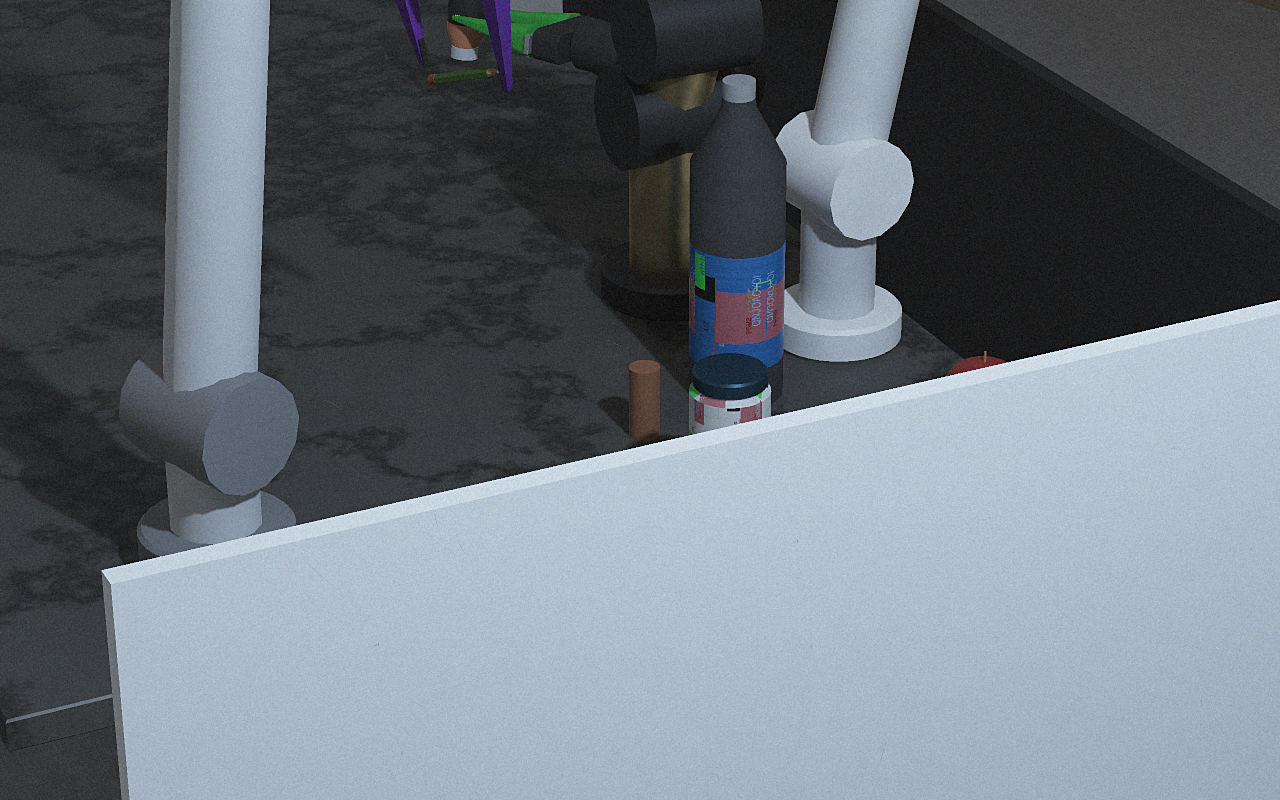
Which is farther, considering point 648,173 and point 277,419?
point 648,173

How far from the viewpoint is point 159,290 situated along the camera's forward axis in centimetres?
331.8

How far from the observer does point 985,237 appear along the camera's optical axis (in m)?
3.629

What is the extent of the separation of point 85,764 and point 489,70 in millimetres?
1546

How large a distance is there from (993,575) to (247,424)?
2.123 ft

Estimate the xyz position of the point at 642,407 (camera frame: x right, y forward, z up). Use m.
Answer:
(0.002, 3.010, -0.007)

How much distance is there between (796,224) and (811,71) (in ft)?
0.694

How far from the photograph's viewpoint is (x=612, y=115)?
3204mm

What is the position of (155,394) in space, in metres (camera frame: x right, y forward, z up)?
(-0.401, 2.748, 0.005)

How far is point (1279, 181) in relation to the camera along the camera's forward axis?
18.647 feet

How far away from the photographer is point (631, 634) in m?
2.360

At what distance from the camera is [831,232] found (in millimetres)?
3131

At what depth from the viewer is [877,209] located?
311.5 cm

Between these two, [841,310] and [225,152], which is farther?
[841,310]

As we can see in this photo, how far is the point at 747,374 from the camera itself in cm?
282.4

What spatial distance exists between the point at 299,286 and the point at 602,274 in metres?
0.308

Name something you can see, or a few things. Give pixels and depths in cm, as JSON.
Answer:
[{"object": "cylinder", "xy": [644, 400], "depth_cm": 300.7}, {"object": "bottle", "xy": [738, 236], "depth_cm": 299.9}]

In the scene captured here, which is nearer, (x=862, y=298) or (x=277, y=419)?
(x=277, y=419)
